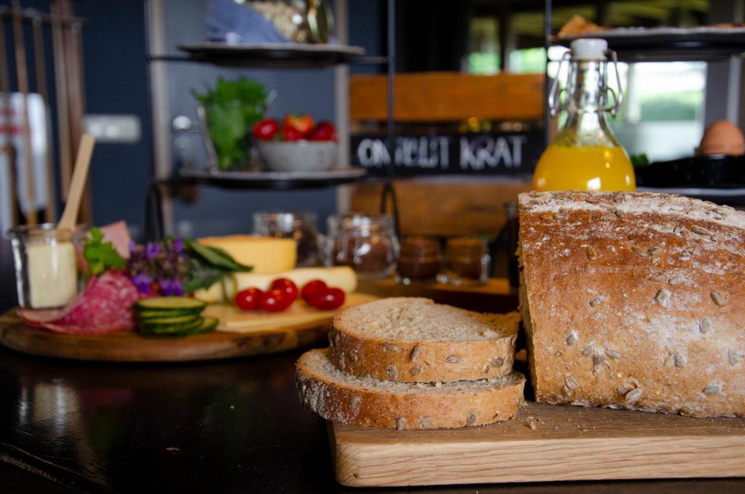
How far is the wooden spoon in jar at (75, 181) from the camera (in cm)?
88.7
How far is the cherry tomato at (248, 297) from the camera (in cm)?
90.5
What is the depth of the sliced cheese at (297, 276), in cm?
95.1
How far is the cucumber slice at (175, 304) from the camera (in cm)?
83.8
